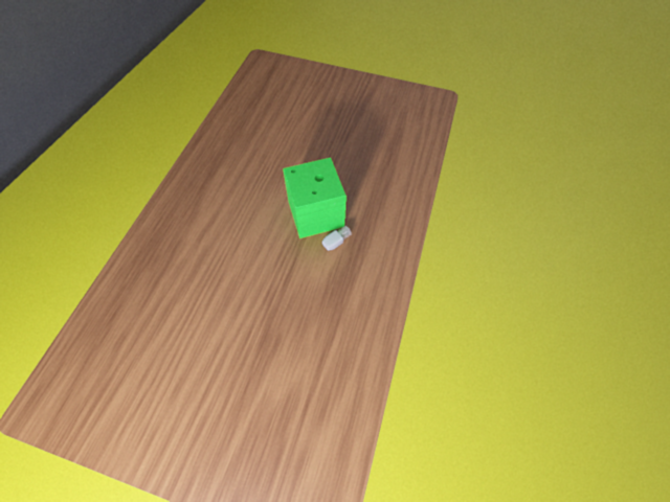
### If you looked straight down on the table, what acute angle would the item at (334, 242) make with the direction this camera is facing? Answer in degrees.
51

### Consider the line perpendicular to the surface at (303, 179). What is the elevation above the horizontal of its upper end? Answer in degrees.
90

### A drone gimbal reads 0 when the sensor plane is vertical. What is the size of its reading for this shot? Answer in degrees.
62

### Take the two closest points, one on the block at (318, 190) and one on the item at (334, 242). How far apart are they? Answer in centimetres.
0.5

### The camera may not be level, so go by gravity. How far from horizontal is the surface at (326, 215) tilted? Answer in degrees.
90

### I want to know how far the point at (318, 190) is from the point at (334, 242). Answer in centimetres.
6.8

